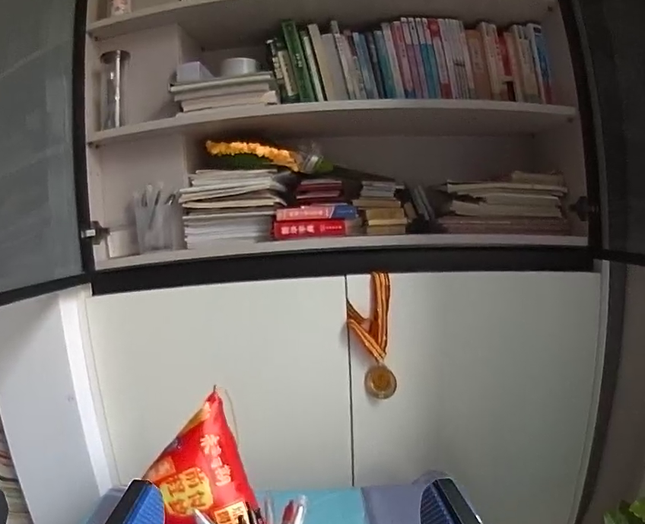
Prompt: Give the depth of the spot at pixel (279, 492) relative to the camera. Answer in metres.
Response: ~0.666 metres

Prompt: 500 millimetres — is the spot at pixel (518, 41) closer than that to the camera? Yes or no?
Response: no

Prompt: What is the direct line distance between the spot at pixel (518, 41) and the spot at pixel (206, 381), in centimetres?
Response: ~103.3 centimetres

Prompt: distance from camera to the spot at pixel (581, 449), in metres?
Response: ~0.862 metres

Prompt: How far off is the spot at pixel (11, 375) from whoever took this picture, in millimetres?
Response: ~816 millimetres

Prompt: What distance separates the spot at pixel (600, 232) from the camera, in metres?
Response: ~0.836 metres

